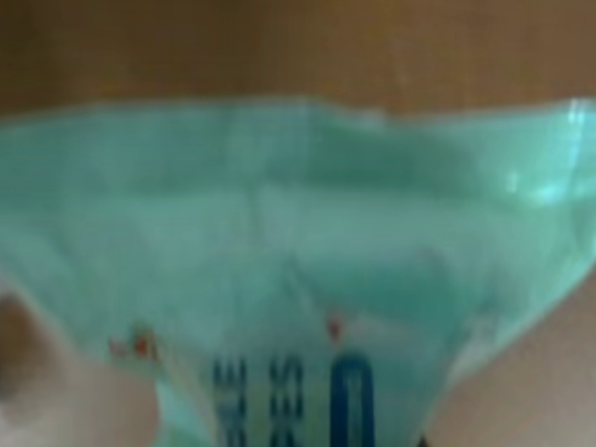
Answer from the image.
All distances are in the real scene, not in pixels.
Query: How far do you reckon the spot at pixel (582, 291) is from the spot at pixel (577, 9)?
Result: 83 millimetres
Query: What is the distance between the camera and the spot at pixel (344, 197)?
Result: 183 millimetres
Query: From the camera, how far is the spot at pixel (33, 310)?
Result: 213 millimetres
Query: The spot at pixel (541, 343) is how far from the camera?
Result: 174 millimetres
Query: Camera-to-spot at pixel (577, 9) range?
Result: 158 millimetres
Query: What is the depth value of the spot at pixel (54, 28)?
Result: 194 millimetres
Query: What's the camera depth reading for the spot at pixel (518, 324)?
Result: 176 millimetres
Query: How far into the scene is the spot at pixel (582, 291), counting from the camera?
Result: 169 millimetres
